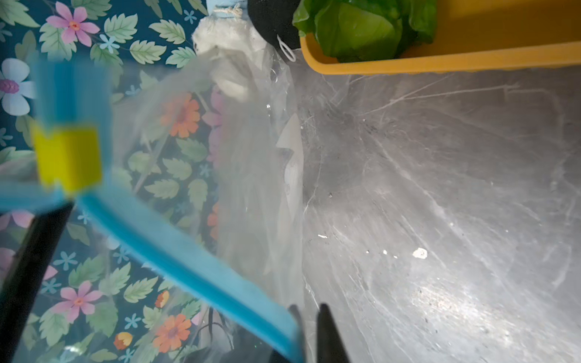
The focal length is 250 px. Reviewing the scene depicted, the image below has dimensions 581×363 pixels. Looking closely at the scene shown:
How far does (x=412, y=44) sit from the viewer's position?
0.693 feet

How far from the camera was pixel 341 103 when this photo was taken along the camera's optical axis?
0.948ft

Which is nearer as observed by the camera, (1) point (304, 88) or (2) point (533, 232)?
(2) point (533, 232)

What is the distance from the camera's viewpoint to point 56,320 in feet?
1.71

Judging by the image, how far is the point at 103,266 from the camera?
55.6cm

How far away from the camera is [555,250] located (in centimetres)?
14.9

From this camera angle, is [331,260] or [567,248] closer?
[567,248]

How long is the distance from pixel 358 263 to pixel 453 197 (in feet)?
0.39

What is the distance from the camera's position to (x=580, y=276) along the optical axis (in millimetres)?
140

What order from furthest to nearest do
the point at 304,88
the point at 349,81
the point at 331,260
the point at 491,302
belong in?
the point at 304,88 → the point at 331,260 → the point at 349,81 → the point at 491,302

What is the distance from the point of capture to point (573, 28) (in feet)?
0.46

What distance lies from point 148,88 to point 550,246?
664 mm

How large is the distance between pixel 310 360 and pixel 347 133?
240 mm

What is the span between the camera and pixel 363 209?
10.45 inches

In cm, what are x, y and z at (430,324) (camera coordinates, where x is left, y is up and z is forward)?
(-12.1, -11.5, 21.1)

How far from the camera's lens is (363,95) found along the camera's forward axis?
10.39 inches

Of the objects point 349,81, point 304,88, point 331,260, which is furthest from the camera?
point 304,88

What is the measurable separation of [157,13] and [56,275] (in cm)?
54.4

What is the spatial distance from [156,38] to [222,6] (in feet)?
0.97

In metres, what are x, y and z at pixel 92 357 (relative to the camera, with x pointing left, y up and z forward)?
(0.427, -0.355, 0.566)

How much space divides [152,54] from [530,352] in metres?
0.71

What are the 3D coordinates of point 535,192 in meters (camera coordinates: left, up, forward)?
(-0.162, -0.007, 0.156)
